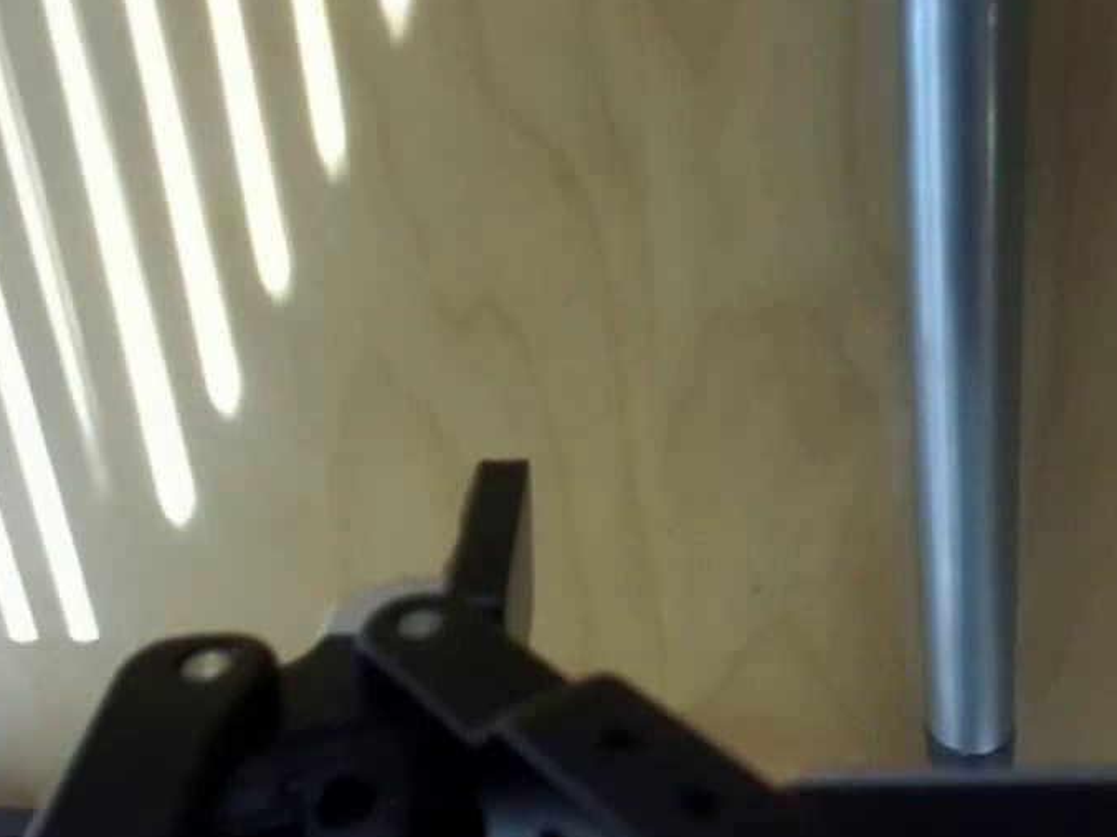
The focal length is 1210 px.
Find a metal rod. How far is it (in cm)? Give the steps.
Location: (965, 332)
Endpoints: (909, 345), (1020, 345)
Size in the image = 1020 − 909 = 111 px
True size ≈ 2.0 cm
Distance from the camera = focal length × true size ÷ size in the image = 1210 × 2.0 ÷ 111 = 21.8 cm
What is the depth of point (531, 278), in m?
0.25
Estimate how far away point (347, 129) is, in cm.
24.9
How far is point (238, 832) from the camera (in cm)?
10.5
